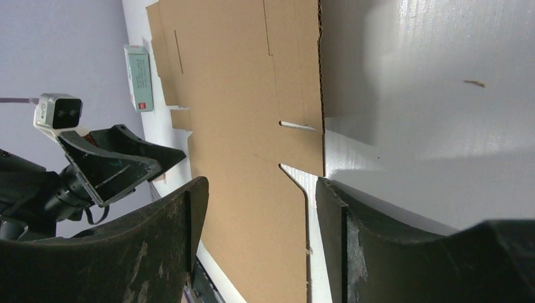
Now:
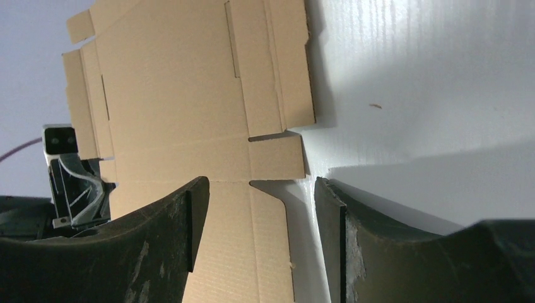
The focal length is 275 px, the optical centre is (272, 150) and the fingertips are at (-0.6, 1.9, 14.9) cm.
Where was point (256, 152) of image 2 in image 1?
[284, 137]
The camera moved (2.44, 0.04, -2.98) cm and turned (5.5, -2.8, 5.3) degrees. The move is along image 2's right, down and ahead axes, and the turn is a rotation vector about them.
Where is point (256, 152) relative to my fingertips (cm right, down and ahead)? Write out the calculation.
In image 1: (284, 137)
Lens distortion: small
With the camera's turn undone = (284, 137) rotated by (-5.5, 2.8, -5.3) degrees = (297, 162)
Shift in x = 297 - 256 = 41 px
Pixels from centre = 297 - 272 = 25 px
Depth = (focal length * move right - pixels from centre * move ahead) / shift = (275 * 2.44 - 25 * (-2.98)) / 41 = (671 - (-74.5)) / 41 = 745.5 / 41 = 18.2 cm
Right of the camera = (x - centre x) * depth / focal length = (256 - 272) * 18.2 / 275 = -1.1 cm
Down from the camera = (y - centre y) * depth / focal length = (152 - 150) * 18.2 / 275 = 0.1 cm
From the fingertips = (right, down, depth) - fingertips = (-1.1, 0.1, 18.2) - (-0.6, 1.9, 14.9) = (-0.5, -1.8, 3.3) cm
Would closing now pinch that exact spot? no
